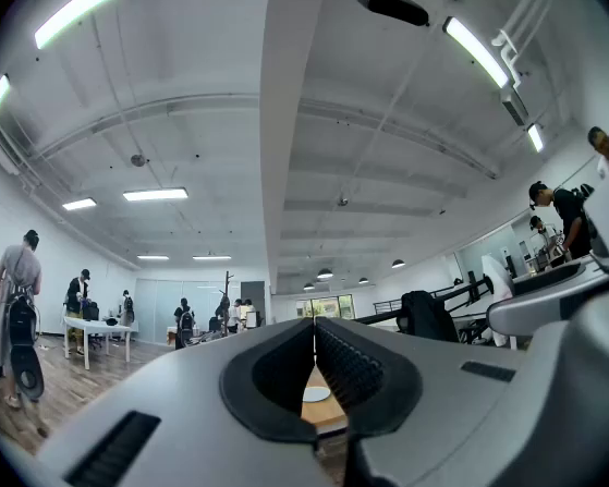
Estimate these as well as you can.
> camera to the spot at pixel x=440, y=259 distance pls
Approximately 5985 millimeters.
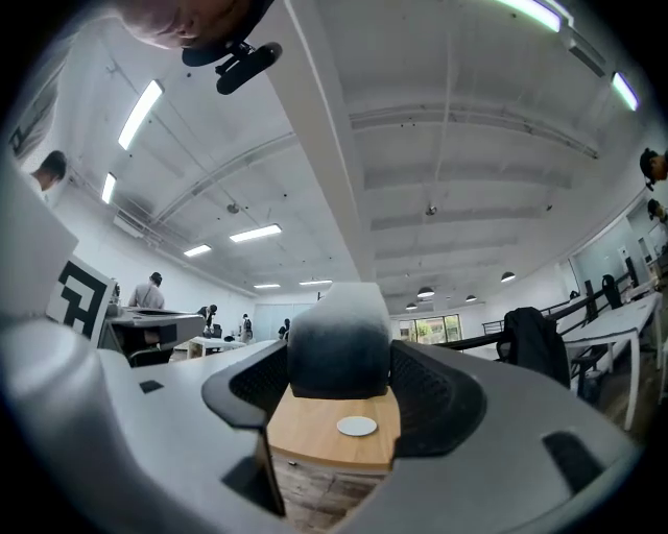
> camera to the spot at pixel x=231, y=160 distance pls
Approximately 2051 millimeters.
